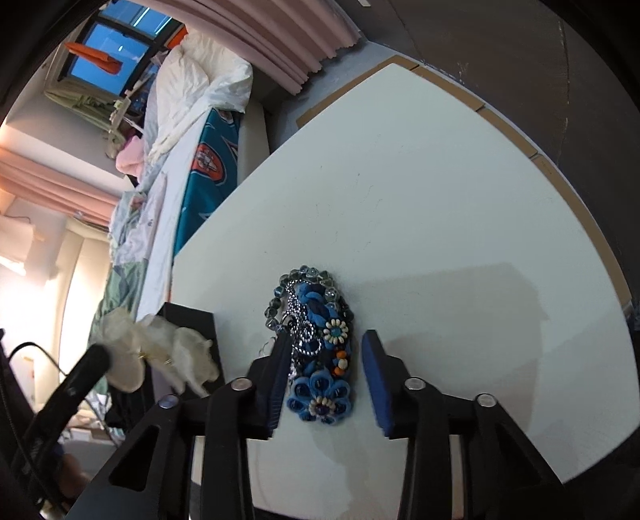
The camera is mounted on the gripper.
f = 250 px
### Depth-wise, the spot at pixel <277, 216> or the spot at pixel <409, 207>: which comes first?
The spot at pixel <409, 207> is nearer the lens.

### Is the distance from the camera to the spot at pixel <334, 84> smaller than the distance from the camera to the spot at pixel <509, 326>?
no

### quick q: the spot at pixel <383, 465> farther from cam than the spot at pixel <375, 167>?
no

### Give me the range from the camera to the spot at pixel <424, 252>. Use m.
I'd say 0.132 meters.

### what's the real distance the spot at pixel <334, 84> to the spot at pixel <409, 207>
Use m.
~1.374 meters

